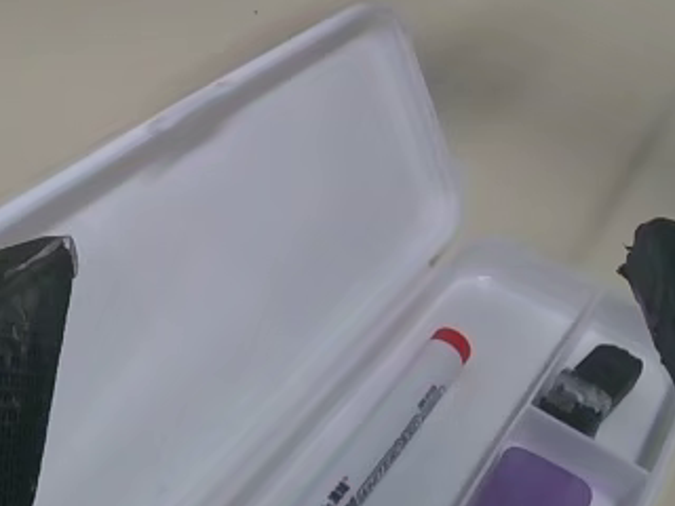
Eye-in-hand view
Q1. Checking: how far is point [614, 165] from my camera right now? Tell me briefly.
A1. 36.6 cm from the camera.

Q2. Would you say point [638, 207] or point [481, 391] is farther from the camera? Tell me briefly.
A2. Point [638, 207].

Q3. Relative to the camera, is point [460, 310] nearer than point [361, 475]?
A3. nope

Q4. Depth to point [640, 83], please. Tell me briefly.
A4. Maybe 42.5 cm.

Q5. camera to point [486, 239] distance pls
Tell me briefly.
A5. 31.6 cm.

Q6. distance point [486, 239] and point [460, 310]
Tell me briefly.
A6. Straight line: 4.4 cm.

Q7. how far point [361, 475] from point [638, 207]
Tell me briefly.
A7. Roughly 17.9 cm.

